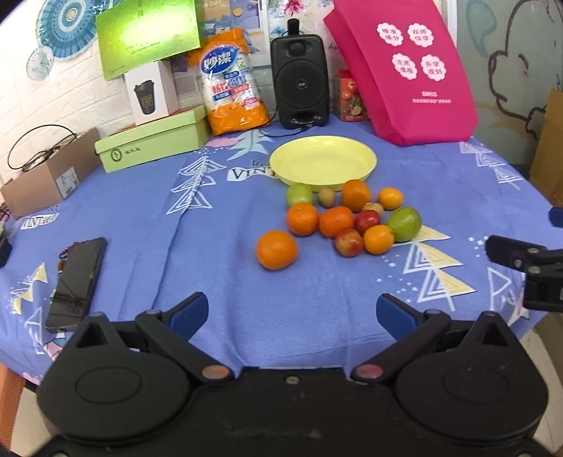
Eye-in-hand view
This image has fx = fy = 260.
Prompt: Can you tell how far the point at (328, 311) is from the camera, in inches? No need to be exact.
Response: 9 inches

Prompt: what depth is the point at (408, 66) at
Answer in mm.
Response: 471 millimeters

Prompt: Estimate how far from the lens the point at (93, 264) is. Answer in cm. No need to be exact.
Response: 29 centimeters

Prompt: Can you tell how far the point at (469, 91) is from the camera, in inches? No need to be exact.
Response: 19 inches

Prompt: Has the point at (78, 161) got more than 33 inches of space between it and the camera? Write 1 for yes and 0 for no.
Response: 0

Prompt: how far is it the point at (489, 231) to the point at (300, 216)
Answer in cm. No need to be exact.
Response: 25 centimeters

